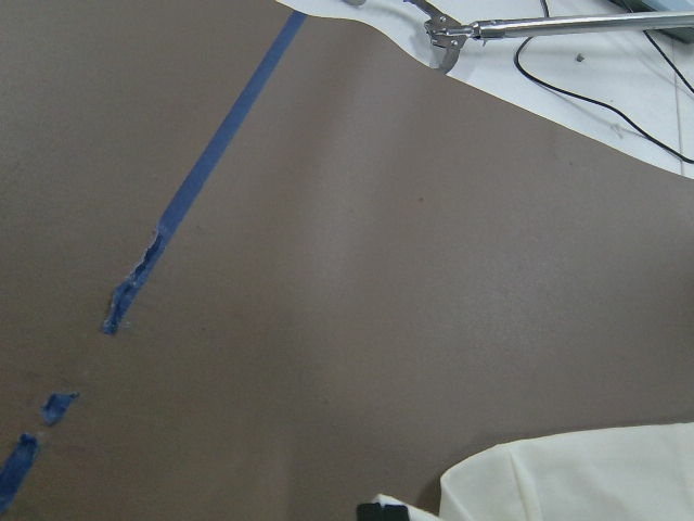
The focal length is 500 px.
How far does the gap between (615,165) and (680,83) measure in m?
0.386

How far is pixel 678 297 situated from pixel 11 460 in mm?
365

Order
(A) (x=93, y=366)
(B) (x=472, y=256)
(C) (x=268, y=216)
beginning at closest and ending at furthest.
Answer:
(A) (x=93, y=366) < (C) (x=268, y=216) < (B) (x=472, y=256)

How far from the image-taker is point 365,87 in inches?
13.26

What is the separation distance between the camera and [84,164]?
0.854 ft

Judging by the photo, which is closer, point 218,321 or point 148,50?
point 218,321

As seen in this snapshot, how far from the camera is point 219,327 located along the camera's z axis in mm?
238

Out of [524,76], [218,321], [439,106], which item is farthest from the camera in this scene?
[524,76]

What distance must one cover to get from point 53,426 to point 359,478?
0.128m

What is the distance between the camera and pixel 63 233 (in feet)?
0.789

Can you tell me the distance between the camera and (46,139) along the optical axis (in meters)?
0.262

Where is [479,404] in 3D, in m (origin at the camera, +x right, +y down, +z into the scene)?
(0.066, 0.070, 0.252)

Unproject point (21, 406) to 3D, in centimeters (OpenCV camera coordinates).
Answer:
(-13.2, 5.8, 20.3)

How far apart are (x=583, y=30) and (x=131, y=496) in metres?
0.619

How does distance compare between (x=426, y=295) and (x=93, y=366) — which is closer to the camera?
(x=93, y=366)

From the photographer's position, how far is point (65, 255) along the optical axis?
236 millimetres

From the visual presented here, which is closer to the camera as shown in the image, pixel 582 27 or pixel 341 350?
pixel 341 350

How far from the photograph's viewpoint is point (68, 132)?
0.267 m

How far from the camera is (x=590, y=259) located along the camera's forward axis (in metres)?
0.315

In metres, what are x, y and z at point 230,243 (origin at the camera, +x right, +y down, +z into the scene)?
(-0.060, -0.010, 0.259)

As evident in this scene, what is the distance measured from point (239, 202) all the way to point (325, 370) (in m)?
0.102

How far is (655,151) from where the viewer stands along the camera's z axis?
0.554 meters

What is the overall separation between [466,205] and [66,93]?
0.238m
